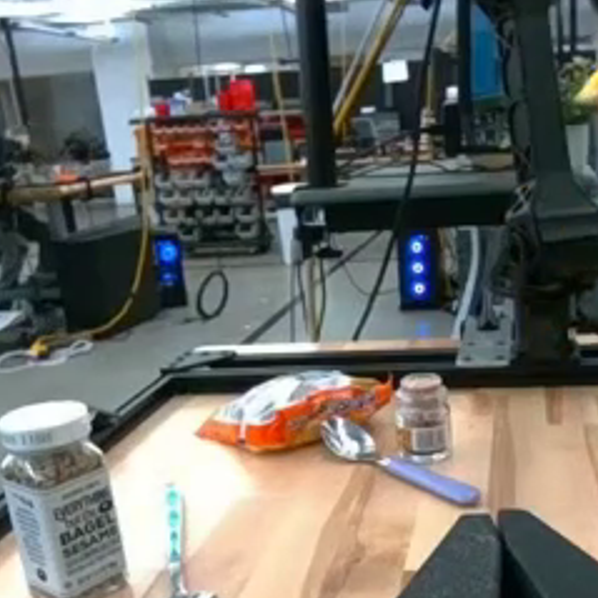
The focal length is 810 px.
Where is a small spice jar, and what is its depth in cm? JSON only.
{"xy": [51, 469], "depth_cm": 42.5}
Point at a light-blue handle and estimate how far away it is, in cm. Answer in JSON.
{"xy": [451, 491], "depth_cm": 54.9}
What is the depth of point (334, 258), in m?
1.367
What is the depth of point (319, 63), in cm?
119.3
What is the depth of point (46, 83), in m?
4.892
